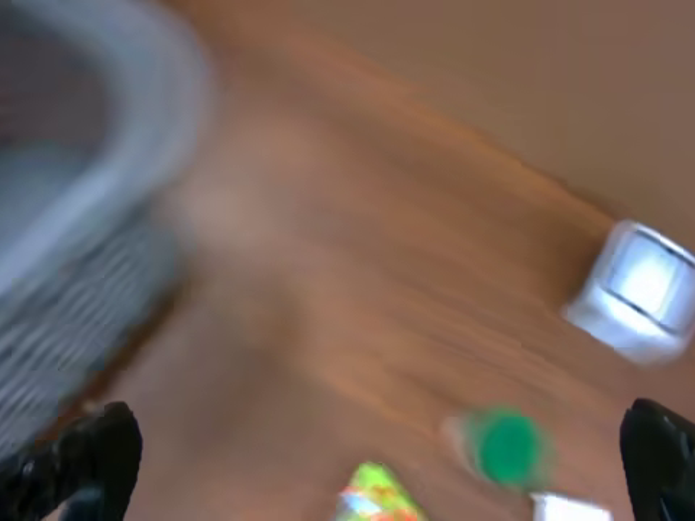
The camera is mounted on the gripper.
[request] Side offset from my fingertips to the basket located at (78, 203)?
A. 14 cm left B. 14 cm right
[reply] A. 14 cm left
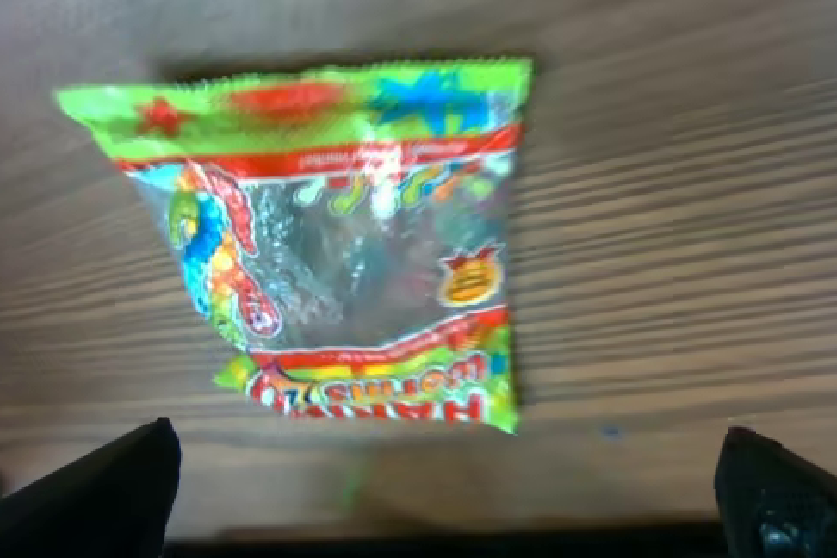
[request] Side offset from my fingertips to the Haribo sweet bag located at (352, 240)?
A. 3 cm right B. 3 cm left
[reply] B. 3 cm left
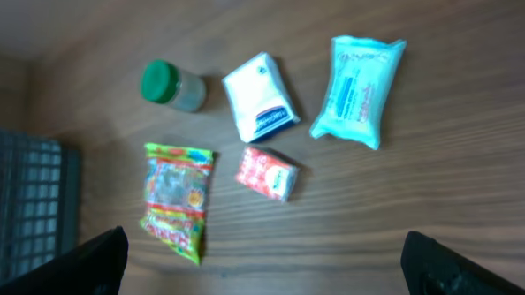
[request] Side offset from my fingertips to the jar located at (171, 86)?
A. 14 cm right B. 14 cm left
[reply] B. 14 cm left
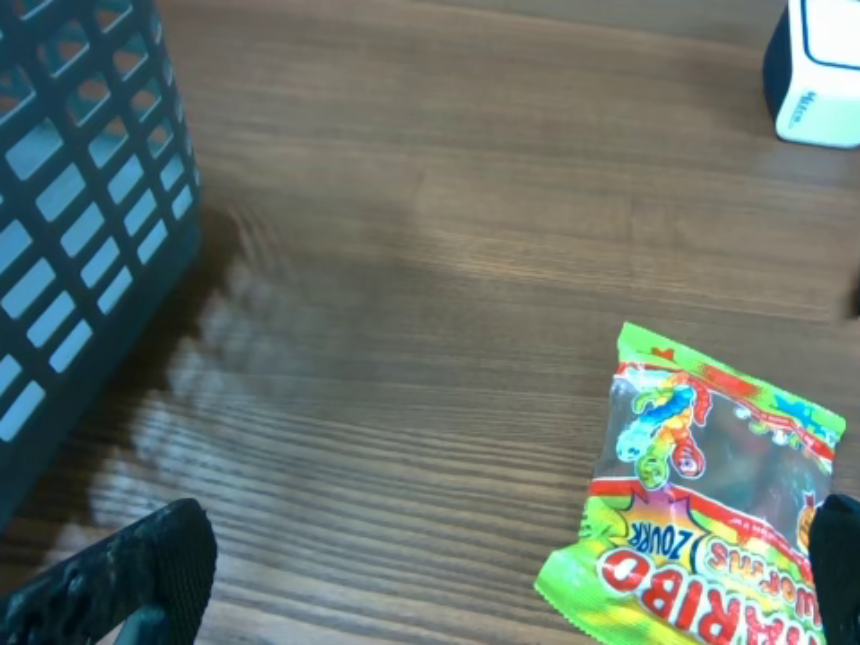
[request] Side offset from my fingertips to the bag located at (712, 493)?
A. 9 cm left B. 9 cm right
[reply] B. 9 cm right
